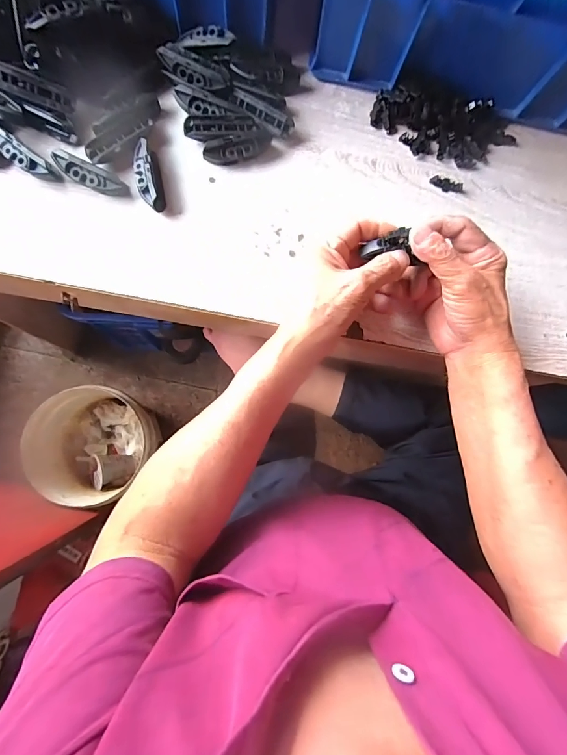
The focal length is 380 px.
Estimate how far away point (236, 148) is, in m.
0.377
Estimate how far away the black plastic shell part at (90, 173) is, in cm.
36.5
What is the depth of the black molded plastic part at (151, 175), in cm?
37.2
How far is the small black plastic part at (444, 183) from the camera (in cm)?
41.2
